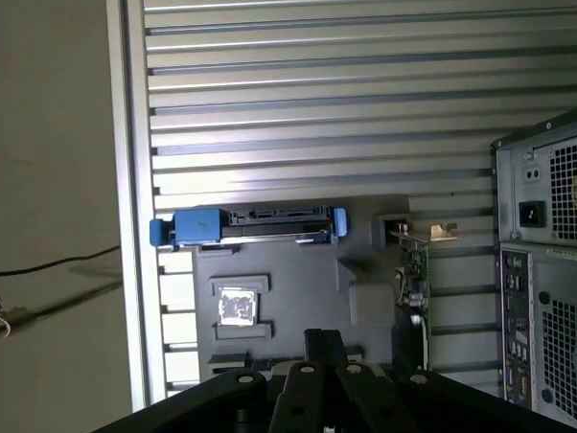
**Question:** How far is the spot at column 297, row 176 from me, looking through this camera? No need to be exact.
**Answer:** That's 38 centimeters.

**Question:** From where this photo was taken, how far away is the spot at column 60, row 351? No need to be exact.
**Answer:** Estimated at 119 centimeters.

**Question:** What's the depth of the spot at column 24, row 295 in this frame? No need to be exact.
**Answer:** Its depth is about 120 centimeters.

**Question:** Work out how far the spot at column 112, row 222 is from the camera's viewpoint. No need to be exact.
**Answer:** The camera is 119 centimeters from the spot at column 112, row 222.

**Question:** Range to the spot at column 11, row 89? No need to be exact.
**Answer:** About 119 centimeters.

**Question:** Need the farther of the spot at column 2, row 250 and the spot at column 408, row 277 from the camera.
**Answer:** My answer is the spot at column 2, row 250.

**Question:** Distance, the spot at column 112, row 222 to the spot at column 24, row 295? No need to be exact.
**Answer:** Somewhere around 37 centimeters.

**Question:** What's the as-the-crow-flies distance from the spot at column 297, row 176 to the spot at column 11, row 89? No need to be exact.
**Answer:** roughly 124 centimeters

